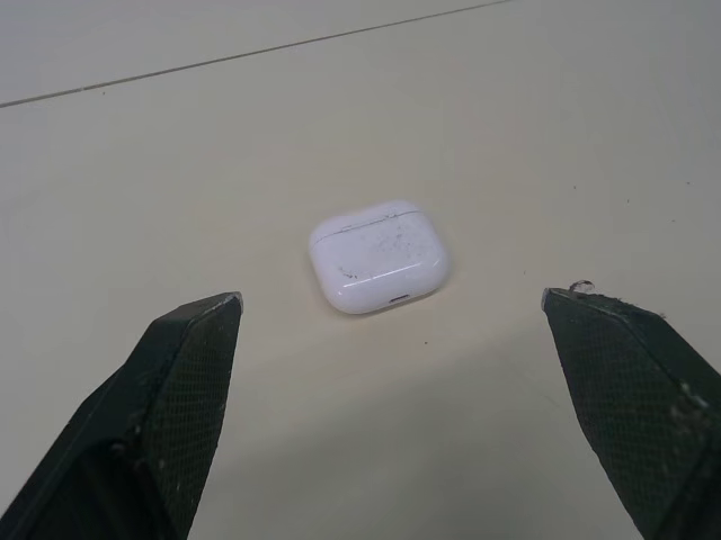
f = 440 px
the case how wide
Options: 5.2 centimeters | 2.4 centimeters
5.2 centimeters
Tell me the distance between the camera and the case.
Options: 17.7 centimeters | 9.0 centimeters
17.7 centimeters
